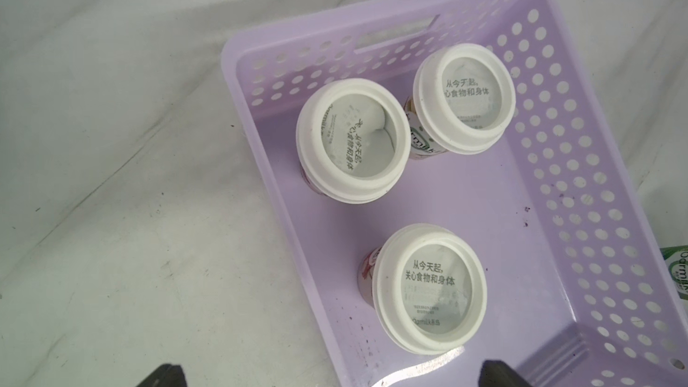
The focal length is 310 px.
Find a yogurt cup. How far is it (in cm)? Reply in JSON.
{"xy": [420, 278], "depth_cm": 18.6}
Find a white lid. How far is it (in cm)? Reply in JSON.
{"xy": [464, 68], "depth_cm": 20.7}
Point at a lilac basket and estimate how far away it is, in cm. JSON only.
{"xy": [585, 322], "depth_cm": 29.9}
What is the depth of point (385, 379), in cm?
24.7
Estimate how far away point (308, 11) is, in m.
0.270
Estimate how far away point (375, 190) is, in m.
0.185
